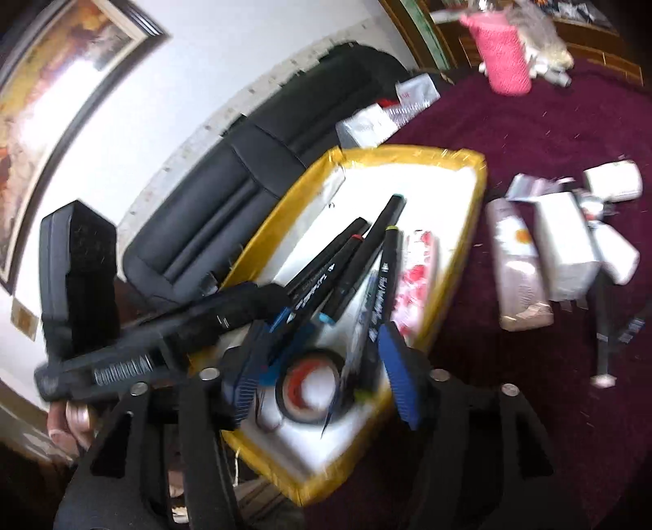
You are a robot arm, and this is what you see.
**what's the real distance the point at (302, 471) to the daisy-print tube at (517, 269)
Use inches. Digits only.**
7.9

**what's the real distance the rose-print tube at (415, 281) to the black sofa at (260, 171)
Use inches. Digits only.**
38.7

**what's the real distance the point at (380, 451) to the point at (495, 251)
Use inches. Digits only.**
6.3

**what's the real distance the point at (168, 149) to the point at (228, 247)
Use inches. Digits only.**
24.8

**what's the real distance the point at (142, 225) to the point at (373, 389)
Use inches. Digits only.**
54.2

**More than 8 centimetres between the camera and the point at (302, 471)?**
yes

